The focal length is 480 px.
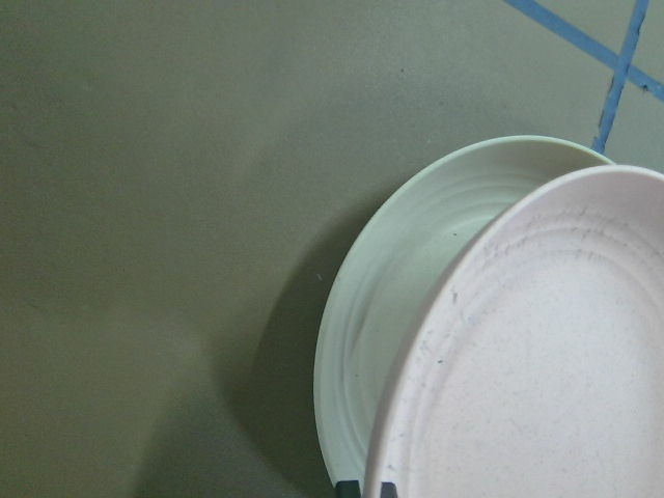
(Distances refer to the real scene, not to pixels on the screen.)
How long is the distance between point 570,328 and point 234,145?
0.551 ft

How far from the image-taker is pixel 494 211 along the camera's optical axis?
24.8 cm

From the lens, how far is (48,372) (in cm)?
20.0

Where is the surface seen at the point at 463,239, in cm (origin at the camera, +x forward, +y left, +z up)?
(24.7, -6.7, 0.6)

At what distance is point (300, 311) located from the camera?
232 mm

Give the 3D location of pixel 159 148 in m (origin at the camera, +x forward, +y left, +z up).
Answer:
(0.210, 0.075, 0.045)

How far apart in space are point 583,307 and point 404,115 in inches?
4.87

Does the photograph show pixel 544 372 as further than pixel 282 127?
No

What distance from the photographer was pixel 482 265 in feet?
0.61

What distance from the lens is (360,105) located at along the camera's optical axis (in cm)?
23.7

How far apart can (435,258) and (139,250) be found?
13.9cm

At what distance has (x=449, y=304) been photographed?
0.18m

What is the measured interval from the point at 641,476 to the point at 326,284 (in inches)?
6.71

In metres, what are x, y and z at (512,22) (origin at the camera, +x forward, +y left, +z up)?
(0.262, -0.098, 0.125)

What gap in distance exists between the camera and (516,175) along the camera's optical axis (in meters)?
0.24

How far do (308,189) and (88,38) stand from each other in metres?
0.11

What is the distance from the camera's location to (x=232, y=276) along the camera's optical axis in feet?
0.73

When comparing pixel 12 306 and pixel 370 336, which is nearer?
pixel 12 306

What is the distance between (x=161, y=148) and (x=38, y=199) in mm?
53

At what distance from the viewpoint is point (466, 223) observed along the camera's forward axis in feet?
0.81

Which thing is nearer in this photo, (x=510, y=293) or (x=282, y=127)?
(x=510, y=293)
